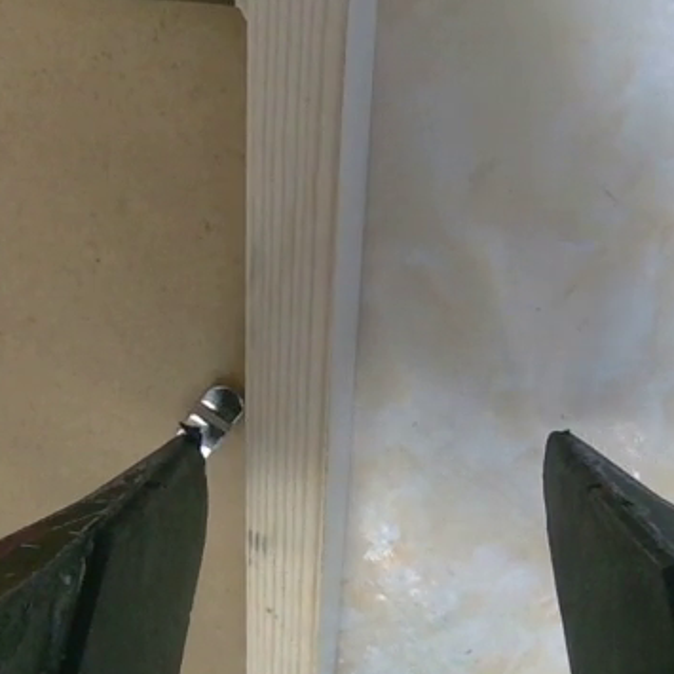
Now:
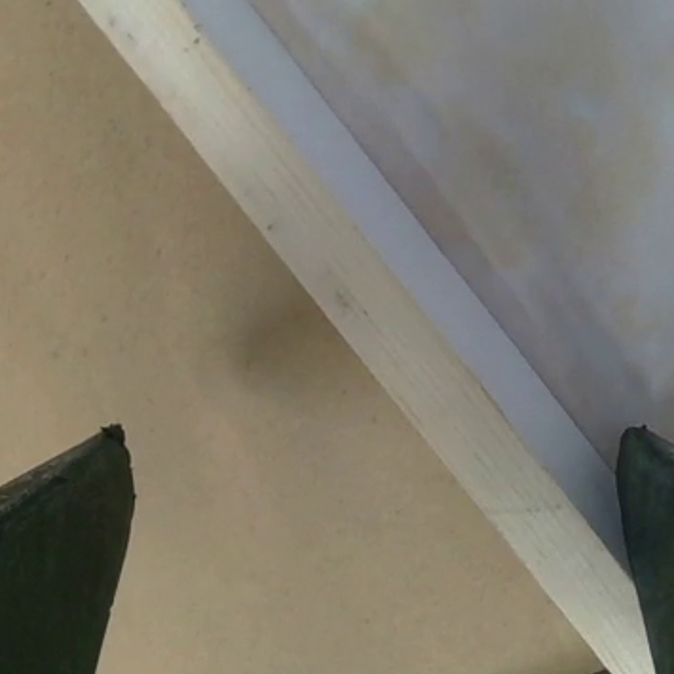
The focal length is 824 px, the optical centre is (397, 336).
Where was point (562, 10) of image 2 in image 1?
[366, 181]
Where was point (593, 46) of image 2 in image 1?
[402, 203]
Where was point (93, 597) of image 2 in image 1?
on the gripper
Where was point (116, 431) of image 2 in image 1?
on the gripper
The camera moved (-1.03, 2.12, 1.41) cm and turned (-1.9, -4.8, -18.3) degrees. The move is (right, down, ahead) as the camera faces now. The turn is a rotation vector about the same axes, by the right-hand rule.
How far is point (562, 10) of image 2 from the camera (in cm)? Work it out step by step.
In image 1: (366, 181)
Lens distortion: small
With the camera's turn undone = (366, 181) rotated by (1.9, 4.8, 18.3) degrees = (489, 162)
Disparity in y = 162 - 10 = 152 px
Pixels from centre = 162 - 336 = -174 px
Depth = (focal length × move down - pixels from centre × move ahead) / disparity = (824 × 2.12 - (-174) × 1.41) / 152 = (1746.88 - (-245.34)) / 152 = 1992.22 / 152 = 13.1 cm
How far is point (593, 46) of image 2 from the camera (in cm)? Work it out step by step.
In image 1: (402, 203)
Lens distortion: small
With the camera's turn undone = (402, 203) rotated by (1.9, 4.8, 18.3) degrees = (517, 194)
Disparity in y = 194 - 46 = 148 px
Pixels from centre = 194 - 336 = -142 px
Depth = (focal length × move down - pixels from centre × move ahead) / disparity = (824 × 2.12 - (-142) × 1.41) / 148 = (1746.88 - (-200.22)) / 148 = 1947.1 / 148 = 13.2 cm
